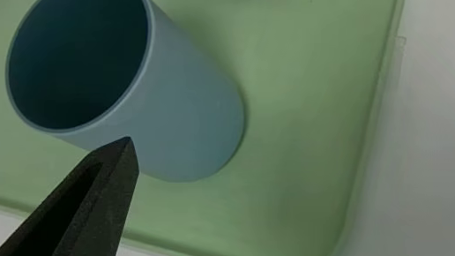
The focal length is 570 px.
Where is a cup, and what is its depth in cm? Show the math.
Location: (114, 78)
Endpoints: (33, 6), (204, 177)
Span in pixels = √((204 − 33)² + (177 − 6)²) = 242 px
Physical span ≈ 11.3 cm
Depth = focal length × physical span / span in pixels = 570 × 11.3 / 242 = 26.6 cm
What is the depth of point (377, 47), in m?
0.305
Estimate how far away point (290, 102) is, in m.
0.313
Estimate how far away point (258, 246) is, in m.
0.299
